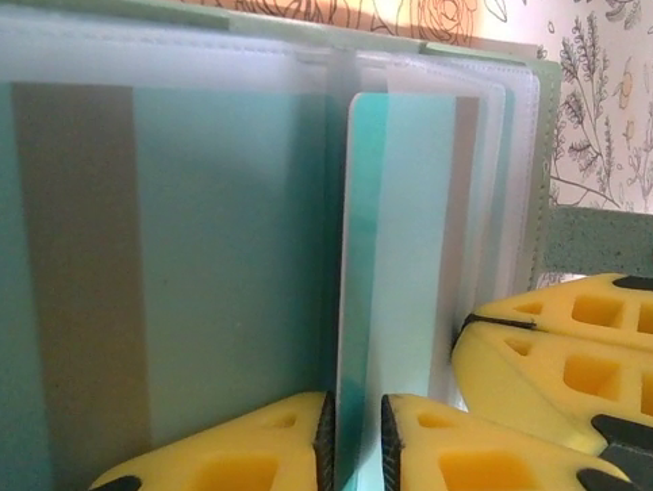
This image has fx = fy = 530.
Input: Depth reading at point (606, 225)?
1. 15.1 cm
2. 7.0 cm
Output: 1
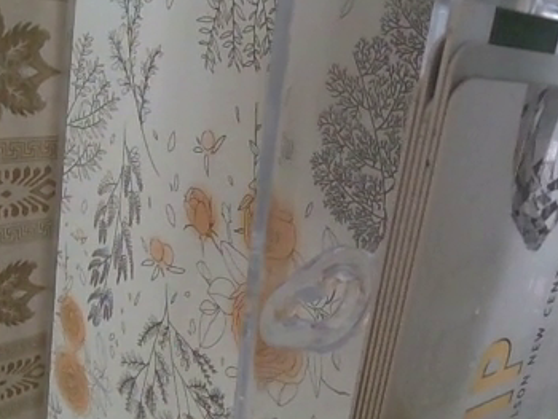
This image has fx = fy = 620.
Input: Depth reading at point (45, 193)?
1. 57.8 cm
2. 38.5 cm
3. 25.7 cm
Output: 2
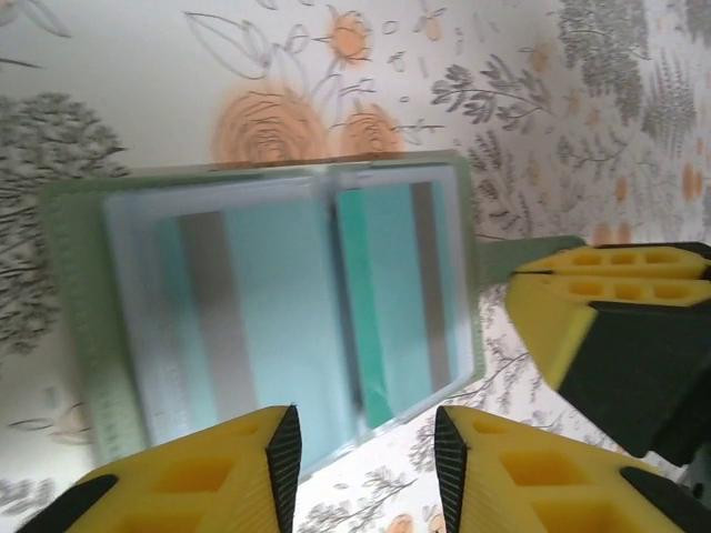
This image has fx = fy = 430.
Input: Depth reading at point (459, 380)?
1. 19.8 cm
2. 42.6 cm
Output: 1
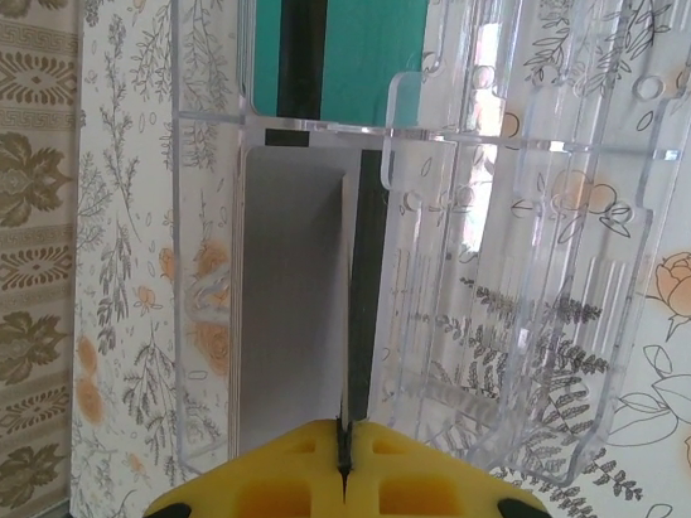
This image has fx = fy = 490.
Input: Depth reading at point (534, 361)?
1. 9.5 cm
2. 17.7 cm
3. 61.1 cm
4. 32.9 cm
Output: 2
